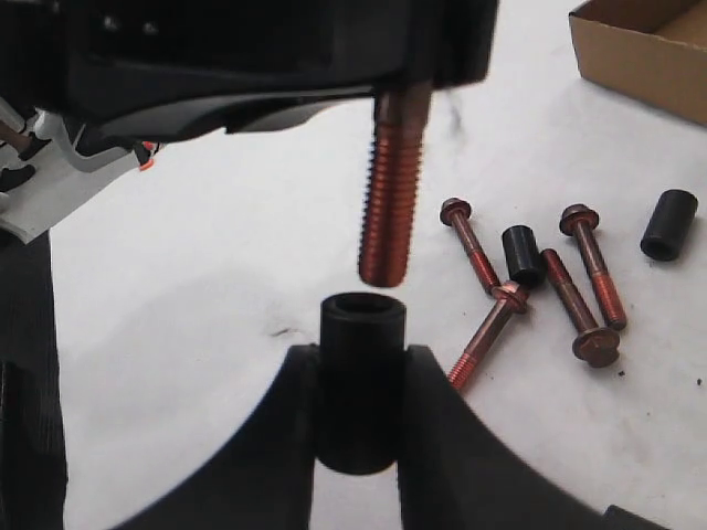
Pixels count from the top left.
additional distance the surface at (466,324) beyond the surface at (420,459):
19.5cm.
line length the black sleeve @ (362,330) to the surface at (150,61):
6.4cm.
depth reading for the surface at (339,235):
39.0cm.
